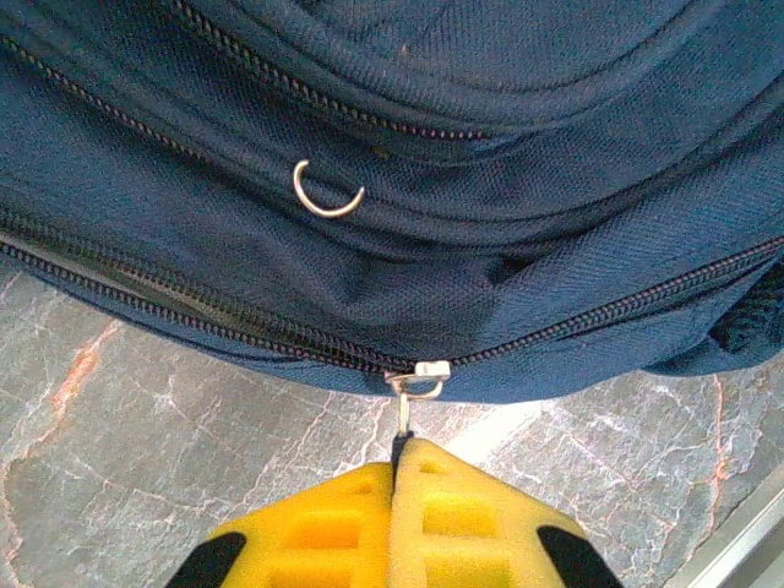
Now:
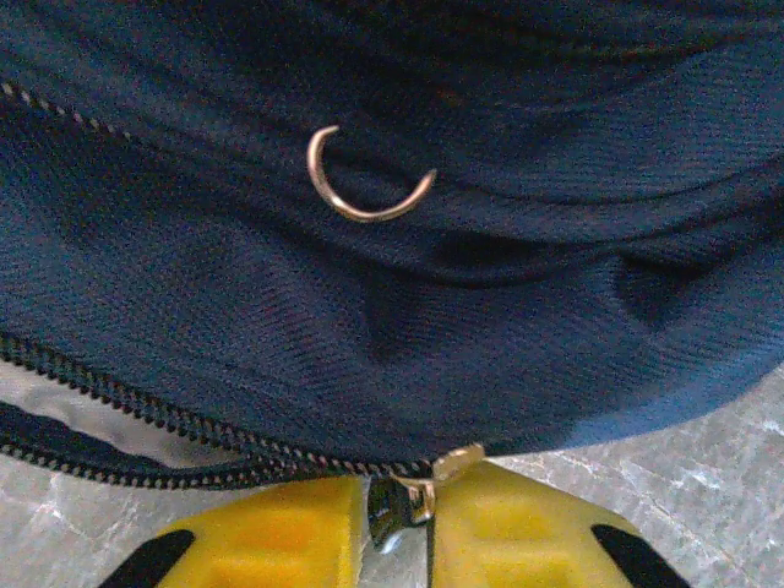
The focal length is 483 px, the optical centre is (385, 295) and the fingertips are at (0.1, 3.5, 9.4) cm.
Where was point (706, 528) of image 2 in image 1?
[611, 458]
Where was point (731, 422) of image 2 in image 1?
[633, 383]
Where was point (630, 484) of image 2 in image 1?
[556, 421]
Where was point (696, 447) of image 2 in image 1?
[606, 399]
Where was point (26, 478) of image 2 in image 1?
[154, 377]
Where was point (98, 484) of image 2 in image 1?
[197, 385]
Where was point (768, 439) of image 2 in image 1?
[659, 398]
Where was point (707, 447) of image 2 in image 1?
[614, 400]
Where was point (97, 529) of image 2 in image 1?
[194, 415]
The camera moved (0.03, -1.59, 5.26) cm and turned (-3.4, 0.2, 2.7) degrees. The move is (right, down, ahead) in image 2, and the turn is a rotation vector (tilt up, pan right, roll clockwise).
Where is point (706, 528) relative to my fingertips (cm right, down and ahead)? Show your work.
In image 1: (611, 458)
Lens distortion: small
With the camera's turn undone = (611, 458) rotated by (3.4, -0.2, -2.7) degrees = (612, 416)
Parallax in y = 416 - 528 = -112 px
Pixels from centre = 416 - 295 = 121 px
Depth = (focal length * move down - pixels from centre * move ahead) / parallax = (483 * (-1.59) - 121 * 5.26) / (-112) = (-767.97 - 636.46) / (-112) = -1404.43 / (-112) = 12.5 cm
Right of the camera = (x - centre x) * depth / focal length = (706 - 385) * 12.5 / 483 = 8.3 cm
Down from the camera = (y - centre y) * depth / focal length = (528 - 295) * 12.5 / 483 = 6.0 cm
Offset = (right, down, depth) - fingertips = (8.3, 6.0, 12.5) - (0.1, 3.5, 9.4) = (8.2, 2.5, 3.1) cm
Would the fingertips close on that exact spot? no
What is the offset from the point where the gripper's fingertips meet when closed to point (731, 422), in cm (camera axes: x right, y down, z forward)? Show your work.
In image 1: (633, 383)
Lens distortion: small
With the camera's turn undone = (633, 383) rotated by (3.4, -0.2, -2.7) degrees = (632, 342)
Parallax in x = 632 - 731 = -99 px
Pixels from centre = 632 - 385 = 247 px
Depth = (focal length * move right - pixels from centre * move ahead) / parallax = (483 * 0.03 - 247 * 5.26) / (-99) = (14.49 - 1299.22) / (-99) = -1284.73 / (-99) = 13.0 cm
Right of the camera = (x - centre x) * depth / focal length = (731 - 385) * 13.0 / 483 = 9.3 cm
Down from the camera = (y - centre y) * depth / focal length = (422 - 295) * 13.0 / 483 = 3.4 cm
Offset = (right, down, depth) - fingertips = (9.3, 3.4, 13.0) - (0.1, 3.5, 9.4) = (9.2, -0.1, 3.6) cm
Would the fingertips close on that exact spot? no
